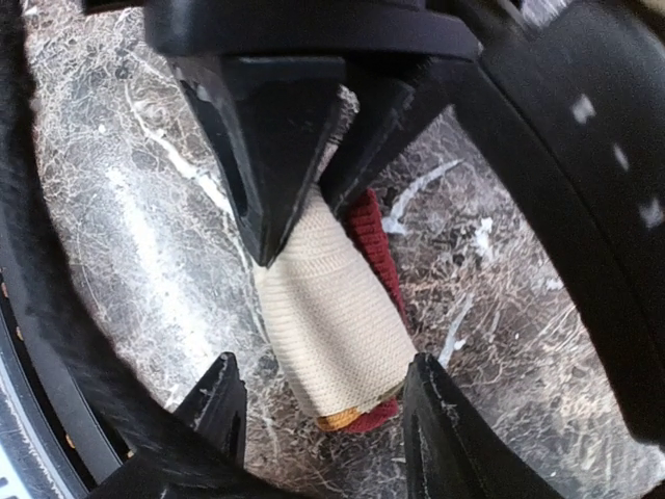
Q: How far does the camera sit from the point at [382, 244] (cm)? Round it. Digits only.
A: 12
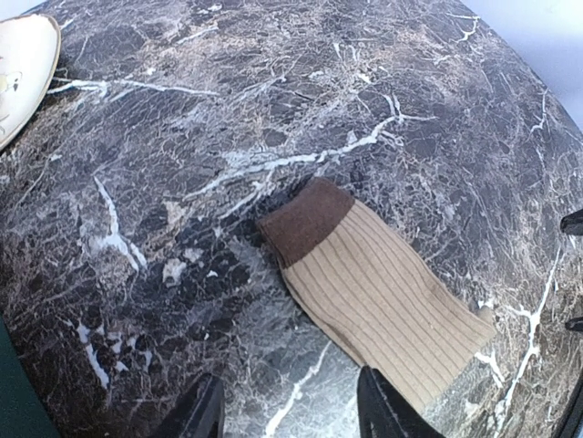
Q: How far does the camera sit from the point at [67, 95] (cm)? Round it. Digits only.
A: 19
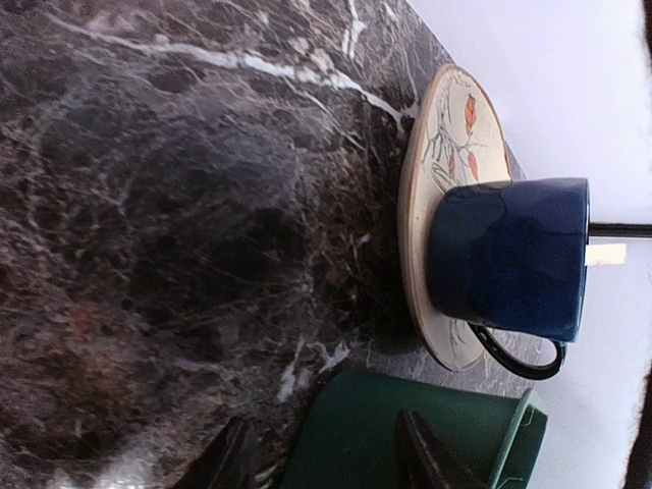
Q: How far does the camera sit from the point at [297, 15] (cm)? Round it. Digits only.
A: 13
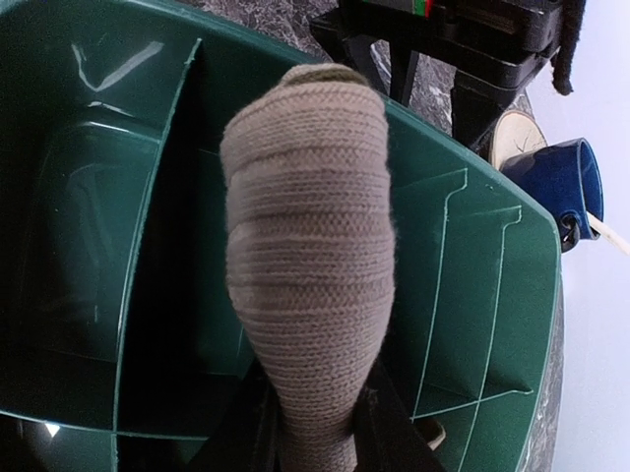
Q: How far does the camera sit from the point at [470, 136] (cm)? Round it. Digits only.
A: 12
